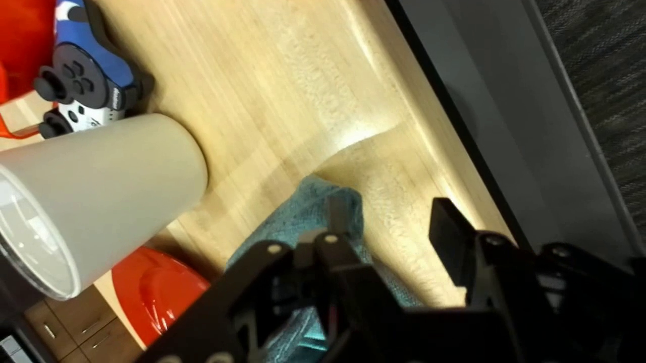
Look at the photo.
Q: Which is nearer to the camera, would you say: pixel (365, 211) or pixel (61, 311)?
A: pixel (365, 211)
Q: Which is nearer to the camera, would you say: pixel (358, 315) or pixel (496, 18)?
A: pixel (358, 315)
Q: Which is nearer to the camera, would you say: pixel (63, 221) or pixel (236, 159)?
A: pixel (63, 221)
Q: Is the gap between the camera and pixel (341, 119) smaller than 150 mm? True or false?
A: false
Q: I want to know how far pixel (61, 311) is from pixel (496, 18). (Unit: mm) Digits only.
A: 2803
